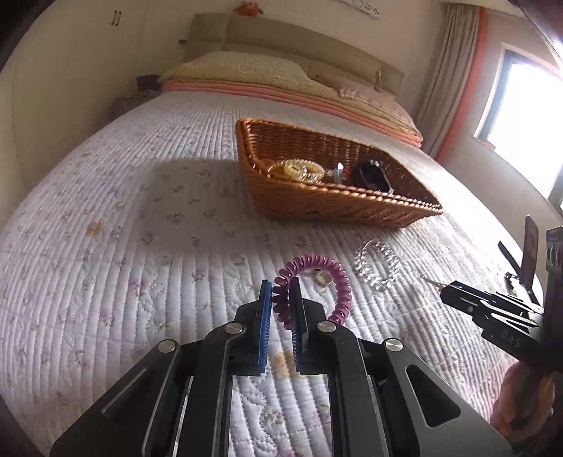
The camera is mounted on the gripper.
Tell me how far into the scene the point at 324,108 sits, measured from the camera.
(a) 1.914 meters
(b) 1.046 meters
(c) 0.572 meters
b
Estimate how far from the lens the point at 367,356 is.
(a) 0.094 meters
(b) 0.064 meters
b
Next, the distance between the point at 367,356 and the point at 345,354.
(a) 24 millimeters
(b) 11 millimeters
b
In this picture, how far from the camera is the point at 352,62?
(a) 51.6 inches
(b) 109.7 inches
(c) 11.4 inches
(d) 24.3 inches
a
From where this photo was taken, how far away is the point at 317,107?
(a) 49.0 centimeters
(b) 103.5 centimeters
b
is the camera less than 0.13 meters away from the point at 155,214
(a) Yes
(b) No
b
